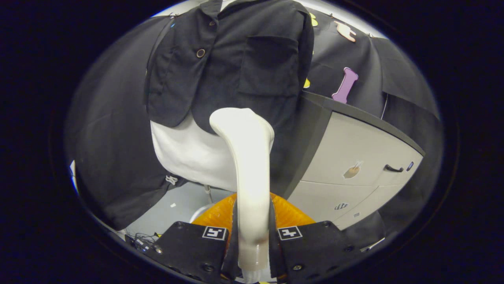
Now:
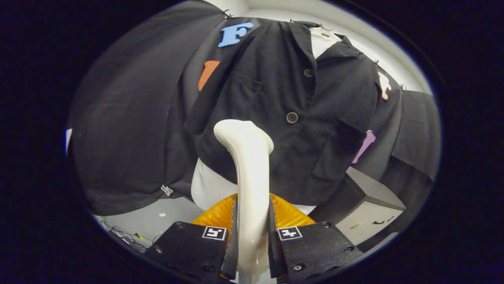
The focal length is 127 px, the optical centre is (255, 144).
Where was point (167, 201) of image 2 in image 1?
[175, 190]
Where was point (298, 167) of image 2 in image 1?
[218, 92]
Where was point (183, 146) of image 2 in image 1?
hidden
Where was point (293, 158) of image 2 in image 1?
[210, 86]
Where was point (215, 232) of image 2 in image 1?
on the gripper
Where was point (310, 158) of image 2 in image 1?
[228, 80]
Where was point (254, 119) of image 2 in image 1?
[173, 70]
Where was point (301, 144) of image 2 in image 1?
[213, 70]
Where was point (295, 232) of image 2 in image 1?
on the gripper
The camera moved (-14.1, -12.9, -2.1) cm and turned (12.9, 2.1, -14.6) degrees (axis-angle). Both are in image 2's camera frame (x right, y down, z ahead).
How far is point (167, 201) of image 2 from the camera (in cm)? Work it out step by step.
Same point in image 1: (175, 190)
Lens distortion: too large to triangulate
Depth by eye ≈ 95.4 cm
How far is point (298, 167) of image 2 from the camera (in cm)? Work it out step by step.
Same point in image 1: (218, 92)
Lens distortion: too large to triangulate
Depth by eye ≈ 25.0 cm
